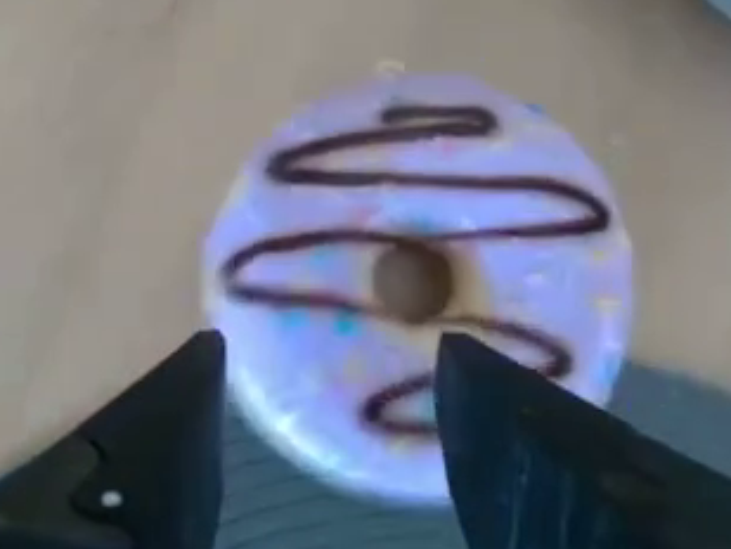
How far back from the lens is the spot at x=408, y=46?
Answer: 171 millimetres
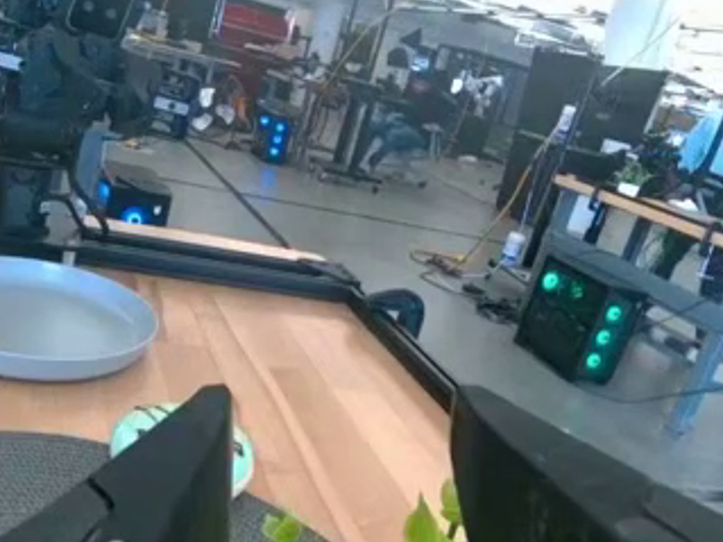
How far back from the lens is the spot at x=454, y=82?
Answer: 4798 millimetres
